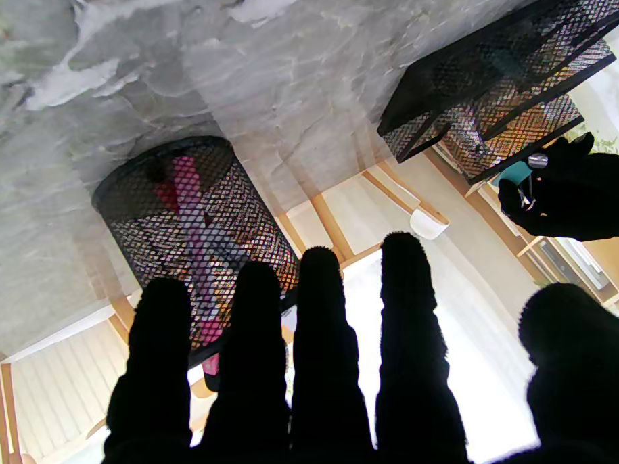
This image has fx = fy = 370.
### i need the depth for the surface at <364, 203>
51.7 centimeters

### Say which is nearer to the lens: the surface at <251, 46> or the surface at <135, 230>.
the surface at <251, 46>

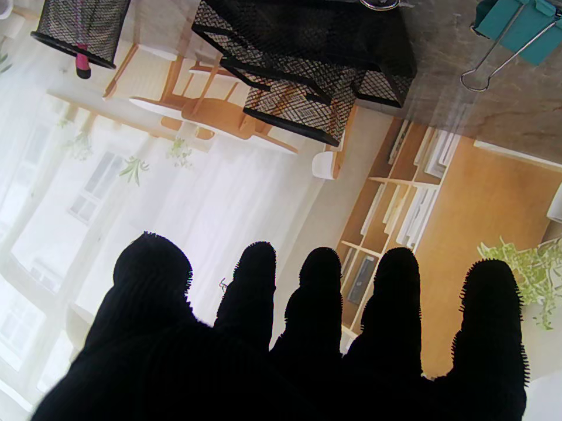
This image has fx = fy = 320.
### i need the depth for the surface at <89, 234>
66.1 centimeters

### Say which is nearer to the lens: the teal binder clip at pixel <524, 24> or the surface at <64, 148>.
the teal binder clip at pixel <524, 24>

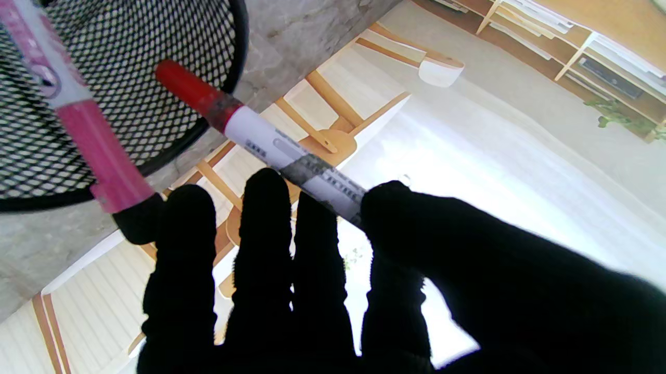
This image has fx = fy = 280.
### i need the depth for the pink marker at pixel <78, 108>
8.4 centimeters

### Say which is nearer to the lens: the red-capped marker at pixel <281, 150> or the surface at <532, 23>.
the red-capped marker at pixel <281, 150>

